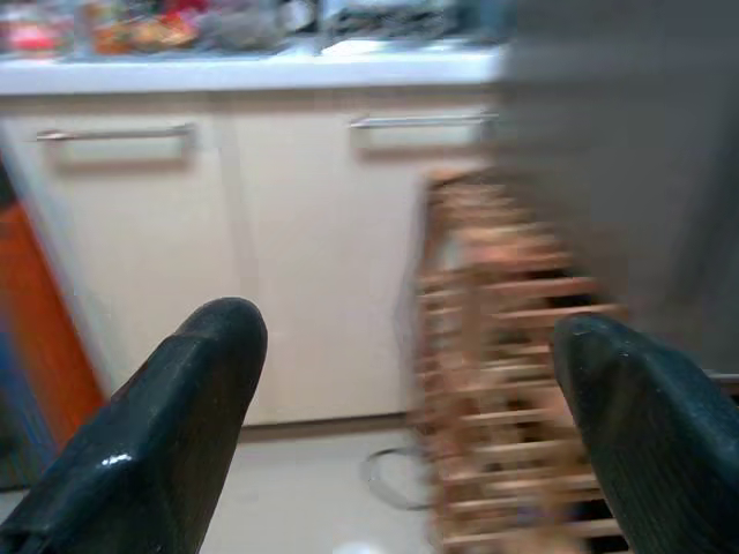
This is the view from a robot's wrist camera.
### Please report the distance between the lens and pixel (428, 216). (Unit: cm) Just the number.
74.2

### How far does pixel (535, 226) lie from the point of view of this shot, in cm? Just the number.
49.7

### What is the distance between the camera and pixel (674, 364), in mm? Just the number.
72

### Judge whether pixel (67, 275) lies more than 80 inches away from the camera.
No

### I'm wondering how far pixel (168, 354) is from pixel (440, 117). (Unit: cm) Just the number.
67.2

